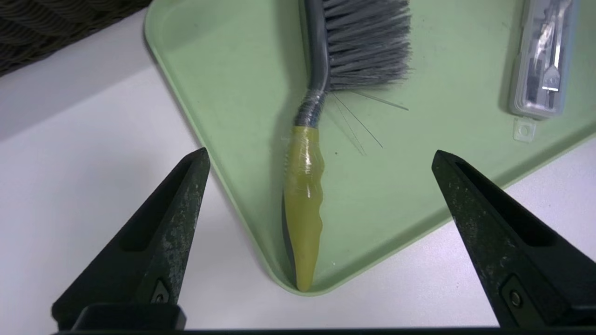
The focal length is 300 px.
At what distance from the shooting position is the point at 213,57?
0.808 ft

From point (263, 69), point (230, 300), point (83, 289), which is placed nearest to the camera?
point (83, 289)

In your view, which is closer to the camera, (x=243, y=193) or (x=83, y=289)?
(x=83, y=289)

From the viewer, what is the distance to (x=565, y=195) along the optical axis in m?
0.240

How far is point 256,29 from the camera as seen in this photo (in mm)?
250

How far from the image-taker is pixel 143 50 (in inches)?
9.77

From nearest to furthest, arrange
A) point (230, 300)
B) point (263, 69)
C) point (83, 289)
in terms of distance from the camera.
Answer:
point (83, 289) → point (230, 300) → point (263, 69)

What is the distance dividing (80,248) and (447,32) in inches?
13.55

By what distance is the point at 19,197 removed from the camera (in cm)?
23.2

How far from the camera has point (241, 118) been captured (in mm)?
241

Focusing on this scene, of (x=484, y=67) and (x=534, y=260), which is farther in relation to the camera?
(x=484, y=67)

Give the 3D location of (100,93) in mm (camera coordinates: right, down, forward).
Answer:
(-161, -62, 243)

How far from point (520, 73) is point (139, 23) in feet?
1.036

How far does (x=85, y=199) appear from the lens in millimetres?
233

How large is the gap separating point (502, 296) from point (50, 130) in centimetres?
30.6

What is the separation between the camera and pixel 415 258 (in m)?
0.232

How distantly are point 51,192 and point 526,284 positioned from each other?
296 mm

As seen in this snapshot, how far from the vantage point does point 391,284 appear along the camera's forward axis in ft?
0.752

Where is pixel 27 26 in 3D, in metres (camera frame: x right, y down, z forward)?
(-0.183, -0.096, 0.201)

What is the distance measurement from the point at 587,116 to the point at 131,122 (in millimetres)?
373

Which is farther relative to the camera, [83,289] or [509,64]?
[509,64]

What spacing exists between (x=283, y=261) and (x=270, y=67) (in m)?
0.156

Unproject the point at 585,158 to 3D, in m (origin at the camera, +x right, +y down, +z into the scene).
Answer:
(0.236, -0.009, 0.243)
